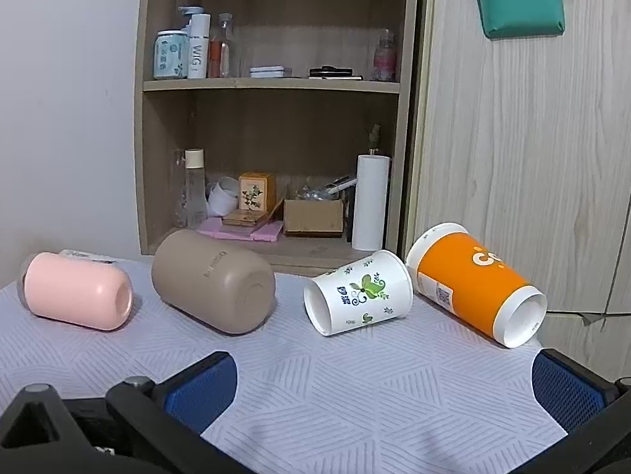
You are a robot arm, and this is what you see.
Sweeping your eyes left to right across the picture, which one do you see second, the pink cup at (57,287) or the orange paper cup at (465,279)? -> the orange paper cup
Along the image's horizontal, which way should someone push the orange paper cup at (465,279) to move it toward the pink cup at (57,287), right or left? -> left
